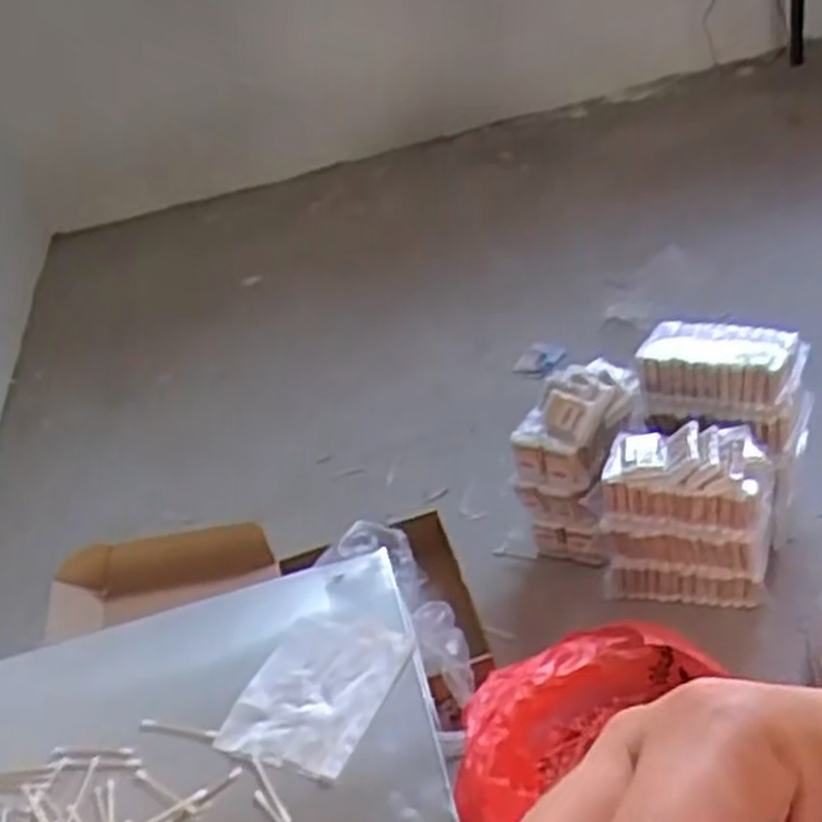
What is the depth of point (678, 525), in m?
1.311
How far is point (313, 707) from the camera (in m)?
0.795
